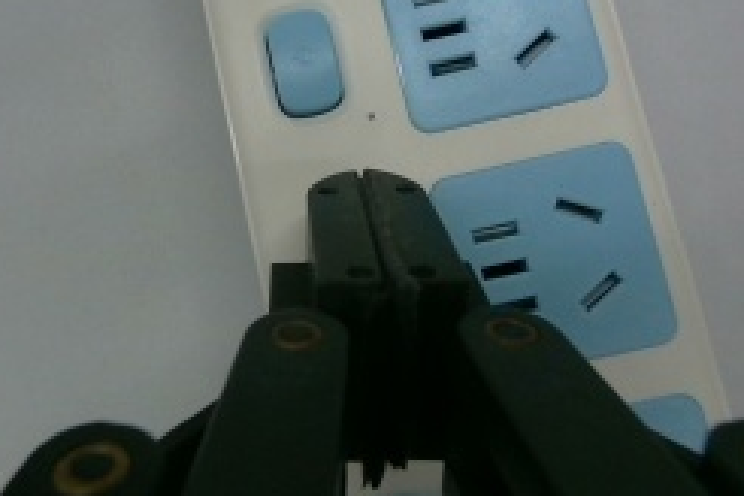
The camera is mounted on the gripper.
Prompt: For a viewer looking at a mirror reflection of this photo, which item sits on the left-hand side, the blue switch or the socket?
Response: The socket.

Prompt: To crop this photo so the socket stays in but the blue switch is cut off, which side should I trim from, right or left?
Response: Left.

